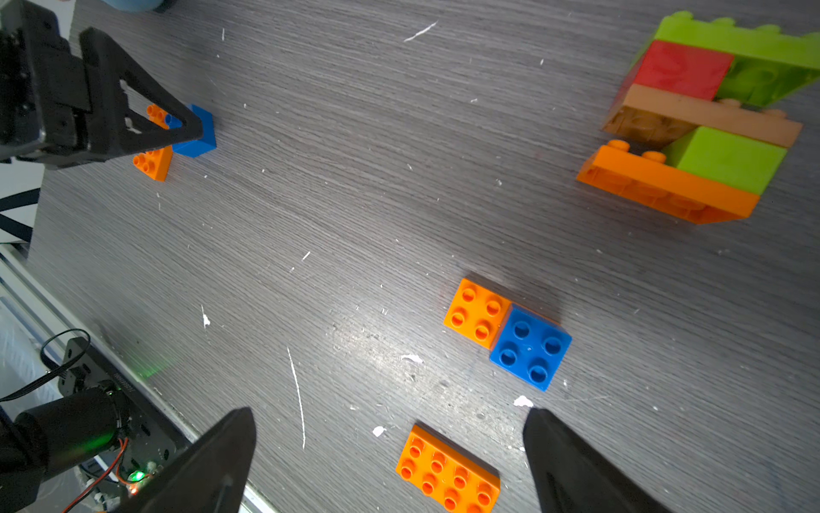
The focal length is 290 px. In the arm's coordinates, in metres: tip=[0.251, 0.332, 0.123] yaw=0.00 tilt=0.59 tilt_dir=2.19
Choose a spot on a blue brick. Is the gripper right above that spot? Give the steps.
Blue brick: at (534, 343)
Going straight down, the gripper lands at: (456, 339)
Gap right in the image ≈ 0.046 m
Gap up in the image ≈ 0.010 m
Image right, in the arm's axes = (cos(yaw), sin(yaw)) = (cos(0.00), sin(0.00)) = (1.000, 0.000)
Image up, in the arm's axes = (-sin(yaw), cos(yaw)) = (0.000, 1.000)
Move = gap right × image right + gap up × image up = 0.046 × (1.000, 0.000) + 0.010 × (0.000, 1.000) = (0.046, 0.010) m
Target = tip + move = (0.251, 0.332) + (0.046, 0.010) = (0.297, 0.342) m
Length of the move = √(0.046² + 0.010²) = 0.047 m
Lined up (within 0.02 m)? 0.047 ≥ 0.02, so no
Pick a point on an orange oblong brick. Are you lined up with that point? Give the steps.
Orange oblong brick: at (687, 196)
Going straight down, the gripper lands at: (456, 339)
Gap right in the image ≈ 0.108 m
Gap up in the image ≈ 0.078 m
Image right, in the arm's axes = (cos(yaw), sin(yaw)) = (cos(0.00), sin(0.00)) = (1.000, 0.000)
Image up, in the arm's axes = (-sin(yaw), cos(yaw)) = (0.000, 1.000)
Move = gap right × image right + gap up × image up = 0.108 × (1.000, 0.000) + 0.078 × (0.000, 1.000) = (0.108, 0.078) m
Target = tip + move = (0.251, 0.332) + (0.108, 0.078) = (0.359, 0.410) m
Length of the move = √(0.108² + 0.078²) = 0.133 m
Lined up (within 0.02 m)? 0.133 ≥ 0.02, so no
